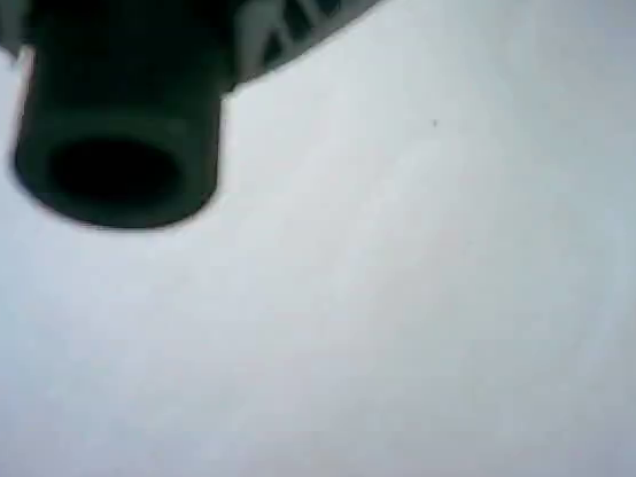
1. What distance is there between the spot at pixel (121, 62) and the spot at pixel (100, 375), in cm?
22.8 cm
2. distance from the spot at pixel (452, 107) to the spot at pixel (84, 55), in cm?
19.1 cm
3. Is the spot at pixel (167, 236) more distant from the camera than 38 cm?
no
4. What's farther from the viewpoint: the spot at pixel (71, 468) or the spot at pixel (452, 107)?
the spot at pixel (71, 468)
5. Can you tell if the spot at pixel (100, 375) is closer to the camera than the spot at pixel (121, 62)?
no
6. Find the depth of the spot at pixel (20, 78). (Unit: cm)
22.7 cm
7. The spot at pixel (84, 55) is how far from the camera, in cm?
6.6 cm
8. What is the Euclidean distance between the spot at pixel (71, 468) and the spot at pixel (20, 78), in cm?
19.1 cm
